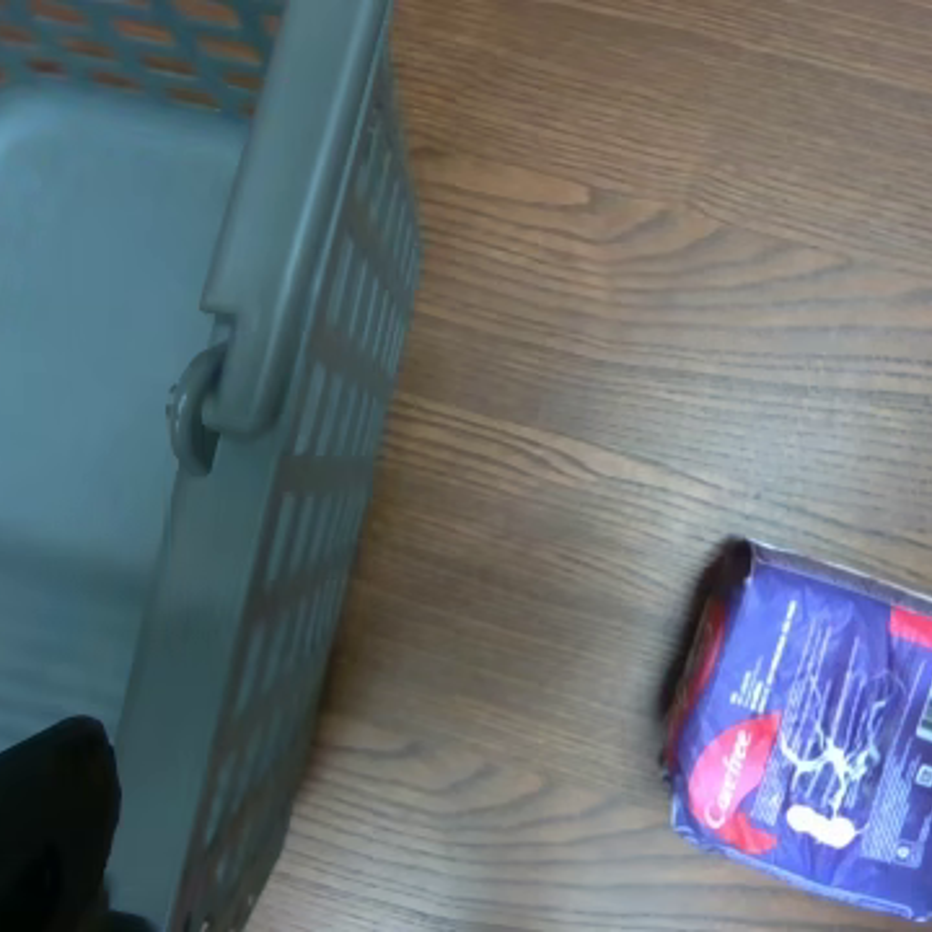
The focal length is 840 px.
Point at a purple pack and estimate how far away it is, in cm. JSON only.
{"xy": [845, 674], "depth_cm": 34.9}
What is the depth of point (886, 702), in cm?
34.8
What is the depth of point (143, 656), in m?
0.140
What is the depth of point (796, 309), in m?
0.412
